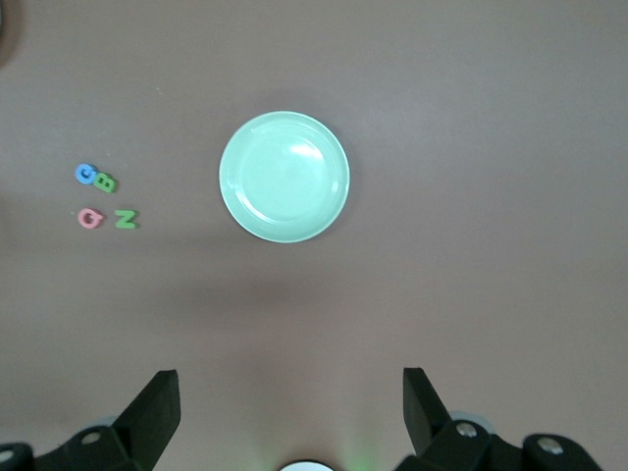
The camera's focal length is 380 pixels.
**Question:** Could you estimate how far the surface at column 163, row 237 is from the camera? [centimetres] Round it. Say it as you would aloud.
**Answer:** sixty-three centimetres

**Question:** What distance is the surface at column 580, row 348 from the camera at? [centimetres] Round it. Say it as you would aloud.
**Answer:** sixty-four centimetres

**Question:** I'd like the distance from the camera to the surface at column 309, row 32. [centimetres] Round it. Say it as you would aloud.
**Answer:** fifty-six centimetres

**Question:** What's the camera depth reading for the surface at column 244, row 196? [centimetres] Round it. Say it as you would aloud.
**Answer:** sixty centimetres

